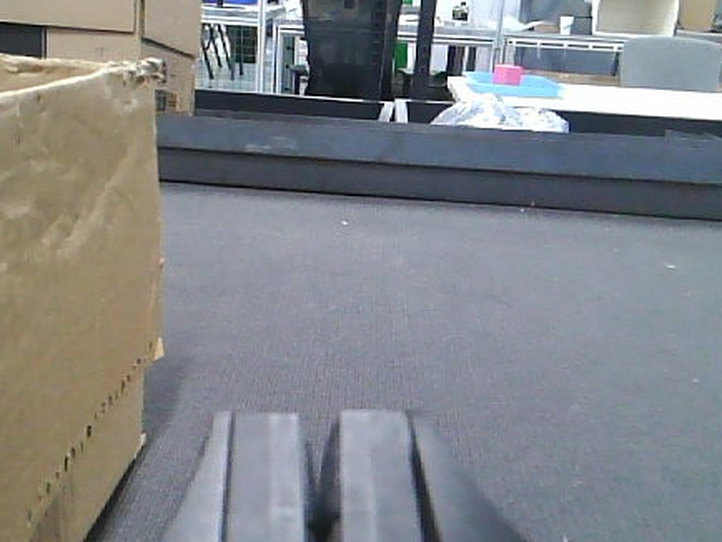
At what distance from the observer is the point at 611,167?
96.0 centimetres

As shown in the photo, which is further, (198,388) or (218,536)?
(198,388)

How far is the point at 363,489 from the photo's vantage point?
94mm

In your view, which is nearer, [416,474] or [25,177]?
[416,474]

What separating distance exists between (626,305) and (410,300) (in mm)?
171

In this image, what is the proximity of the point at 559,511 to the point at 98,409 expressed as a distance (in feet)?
0.726

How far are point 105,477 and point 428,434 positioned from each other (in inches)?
11.08

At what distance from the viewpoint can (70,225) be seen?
28.1cm

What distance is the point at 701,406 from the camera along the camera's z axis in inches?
20.28

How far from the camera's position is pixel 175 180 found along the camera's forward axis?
957 mm

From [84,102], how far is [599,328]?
0.442 metres

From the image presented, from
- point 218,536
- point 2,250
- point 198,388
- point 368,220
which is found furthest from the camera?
point 368,220

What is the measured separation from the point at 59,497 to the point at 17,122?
0.139 m

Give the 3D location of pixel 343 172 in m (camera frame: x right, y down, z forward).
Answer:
(-0.020, -0.116, 0.960)

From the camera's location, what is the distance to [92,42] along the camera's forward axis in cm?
94.5

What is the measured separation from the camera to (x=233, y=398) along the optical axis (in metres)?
0.486

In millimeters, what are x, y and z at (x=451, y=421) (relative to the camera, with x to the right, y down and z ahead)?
(52, 86, 478)

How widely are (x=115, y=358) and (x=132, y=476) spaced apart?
8.5 centimetres

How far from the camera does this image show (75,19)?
938 millimetres

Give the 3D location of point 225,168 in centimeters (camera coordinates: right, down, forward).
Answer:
(-15.8, -12.0, 95.2)

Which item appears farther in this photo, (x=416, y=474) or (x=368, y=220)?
(x=368, y=220)

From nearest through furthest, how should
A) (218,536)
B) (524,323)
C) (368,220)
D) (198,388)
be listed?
1. (218,536)
2. (198,388)
3. (524,323)
4. (368,220)

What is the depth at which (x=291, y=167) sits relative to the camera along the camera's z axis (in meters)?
0.955
